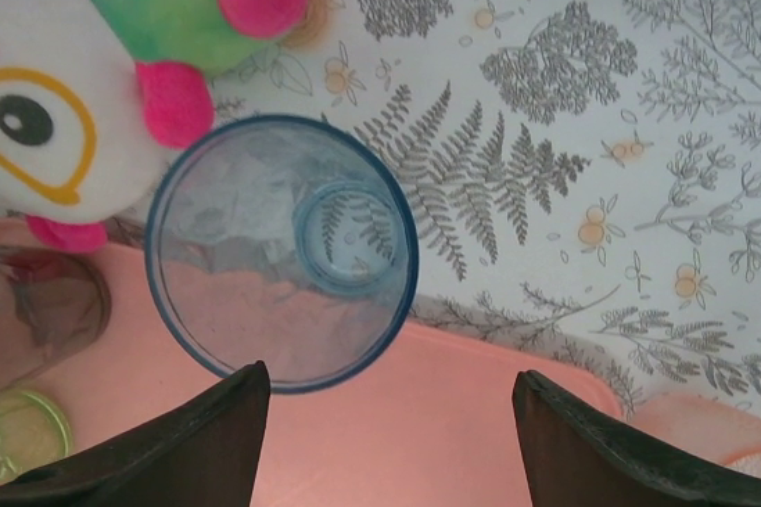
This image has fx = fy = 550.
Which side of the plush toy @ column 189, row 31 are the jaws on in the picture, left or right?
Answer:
right
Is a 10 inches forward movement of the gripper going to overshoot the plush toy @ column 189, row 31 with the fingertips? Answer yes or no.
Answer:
yes
